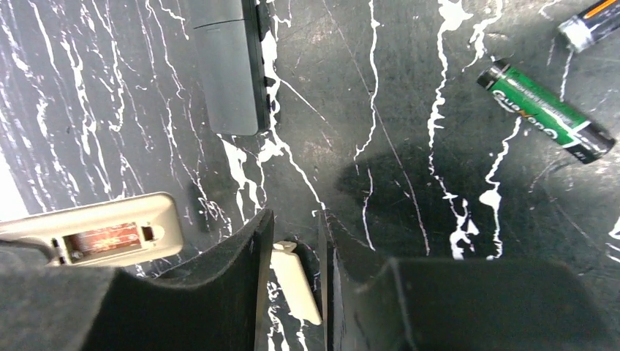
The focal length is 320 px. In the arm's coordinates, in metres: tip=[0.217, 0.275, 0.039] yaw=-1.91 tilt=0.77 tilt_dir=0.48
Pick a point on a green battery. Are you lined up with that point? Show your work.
Green battery: at (545, 110)
Going straight down, the gripper lands at: (323, 196)
Gap right in the image ≈ 0.086 m
Gap up in the image ≈ 0.056 m
Image right, in the arm's axes = (cos(yaw), sin(yaw)) = (cos(-1.91), sin(-1.91)) = (-0.333, -0.943)
Image up, in the arm's axes = (-sin(yaw), cos(yaw)) = (0.943, -0.333)
Move = gap right × image right + gap up × image up = 0.086 × (-0.333, -0.943) + 0.056 × (0.943, -0.333) = (0.024, -0.100) m
Target = tip + move = (0.217, 0.275) + (0.024, -0.100) = (0.241, 0.175) m
Distance to move = √(0.024² + (-0.100)²) = 0.103 m
Lined up (within 0.02 m)? 0.103 ≥ 0.02, so no
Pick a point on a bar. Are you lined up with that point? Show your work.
Bar: at (229, 66)
Going straight down, the gripper lands at: (323, 196)
Gap right in the image ≈ -0.050 m
Gap up in the image ≈ 0.065 m
Image right, in the arm's axes = (cos(yaw), sin(yaw)) = (cos(-1.91), sin(-1.91)) = (-0.333, -0.943)
Image up, in the arm's axes = (-sin(yaw), cos(yaw)) = (0.943, -0.333)
Move = gap right × image right + gap up × image up = -0.050 × (-0.333, -0.943) + 0.065 × (0.943, -0.333) = (0.078, 0.026) m
Target = tip + move = (0.217, 0.275) + (0.078, 0.026) = (0.295, 0.301) m
Distance to move = √(0.078² + 0.026²) = 0.082 m
Lined up (within 0.02 m)? 0.082 ≥ 0.02, so no
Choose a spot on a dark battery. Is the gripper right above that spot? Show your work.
Dark battery: at (588, 21)
Going straight down, the gripper lands at: (323, 196)
Gap right in the image ≈ 0.091 m
Gap up in the image ≈ 0.080 m
Image right, in the arm's axes = (cos(yaw), sin(yaw)) = (cos(-1.91), sin(-1.91)) = (-0.333, -0.943)
Image up, in the arm's axes = (-sin(yaw), cos(yaw)) = (0.943, -0.333)
Move = gap right × image right + gap up × image up = 0.091 × (-0.333, -0.943) + 0.080 × (0.943, -0.333) = (0.045, -0.112) m
Target = tip + move = (0.217, 0.275) + (0.045, -0.112) = (0.262, 0.163) m
Distance to move = √(0.045² + (-0.112)²) = 0.121 m
Lined up (within 0.02 m)? 0.121 ≥ 0.02, so no
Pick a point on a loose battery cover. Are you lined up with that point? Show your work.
Loose battery cover: at (296, 281)
Going straight down, the gripper lands at: (323, 196)
Gap right in the image ≈ -0.016 m
Gap up in the image ≈ -0.060 m
Image right, in the arm's axes = (cos(yaw), sin(yaw)) = (cos(-1.91), sin(-1.91)) = (-0.333, -0.943)
Image up, in the arm's axes = (-sin(yaw), cos(yaw)) = (0.943, -0.333)
Move = gap right × image right + gap up × image up = -0.016 × (-0.333, -0.943) + (-0.060) × (0.943, -0.333) = (-0.051, 0.035) m
Target = tip + move = (0.217, 0.275) + (-0.051, 0.035) = (0.166, 0.310) m
Distance to move = √((-0.051)² + 0.035²) = 0.062 m
Lined up (within 0.02 m)? 0.062 ≥ 0.02, so no
